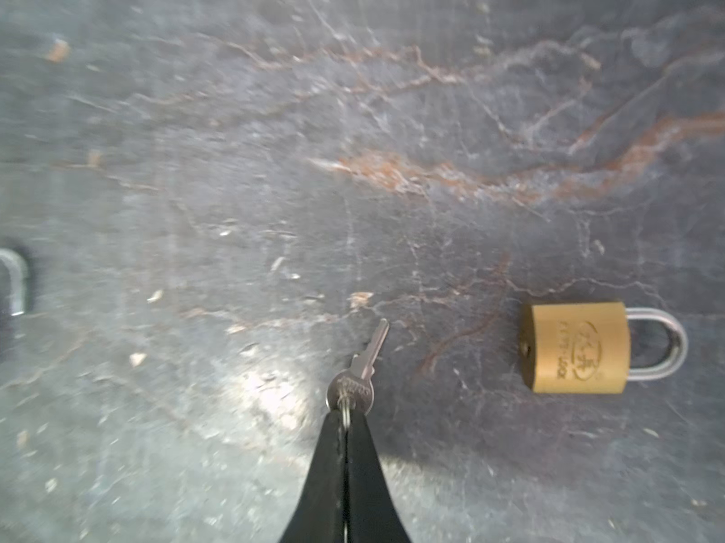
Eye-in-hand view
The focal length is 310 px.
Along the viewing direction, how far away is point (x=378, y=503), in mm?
roughly 63mm

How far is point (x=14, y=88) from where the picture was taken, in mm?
roughly 108mm

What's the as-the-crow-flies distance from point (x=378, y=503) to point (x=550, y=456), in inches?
roughly 2.8in

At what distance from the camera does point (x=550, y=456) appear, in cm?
roughly 10.4cm

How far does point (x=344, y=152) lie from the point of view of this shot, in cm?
roughly 10.0cm

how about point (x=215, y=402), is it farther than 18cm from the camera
no

